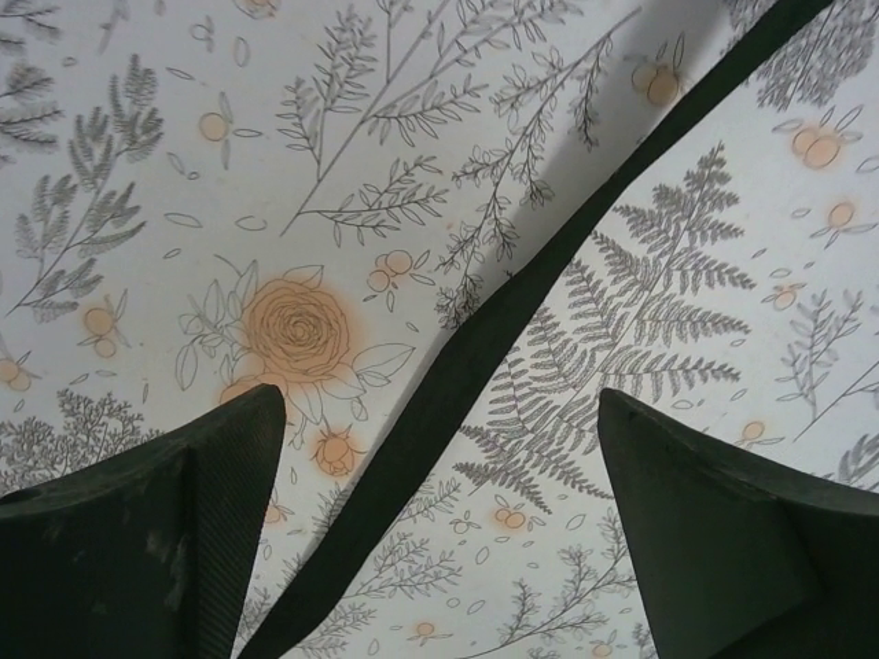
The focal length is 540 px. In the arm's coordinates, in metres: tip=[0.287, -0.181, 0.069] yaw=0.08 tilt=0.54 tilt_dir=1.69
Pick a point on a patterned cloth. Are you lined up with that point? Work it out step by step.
Patterned cloth: at (412, 137)
Going straight down, the gripper lands at: (443, 328)
Gap right in the picture ~ -0.011 m
Gap up in the picture ~ 0.069 m
Picture right, in the arm's axes = (cos(yaw), sin(yaw)) = (cos(0.08), sin(0.08)) = (0.997, 0.080)
Picture up, in the arm's axes = (-sin(yaw), cos(yaw)) = (-0.080, 0.997)
Move = gap right * picture right + gap up * picture up = -0.011 * (0.997, 0.080) + 0.069 * (-0.080, 0.997) = (-0.016, 0.068) m
New position = tip + move = (0.287, -0.181) + (-0.016, 0.068) = (0.271, -0.113) m
Length of the move = sqrt((-0.016)**2 + 0.068**2) = 0.070 m
Lined up (within 0.02 m)? 0.070 >= 0.02, so no
